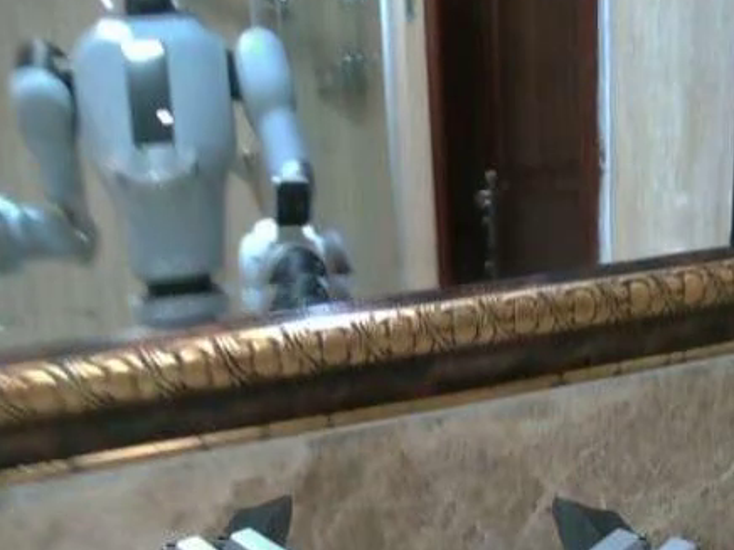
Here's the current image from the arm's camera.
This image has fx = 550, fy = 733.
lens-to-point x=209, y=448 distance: 30 cm
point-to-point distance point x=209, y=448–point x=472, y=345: 16 cm
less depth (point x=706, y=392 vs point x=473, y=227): point x=706, y=392
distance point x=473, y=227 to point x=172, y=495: 82 cm
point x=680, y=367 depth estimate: 36 cm
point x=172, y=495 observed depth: 30 cm
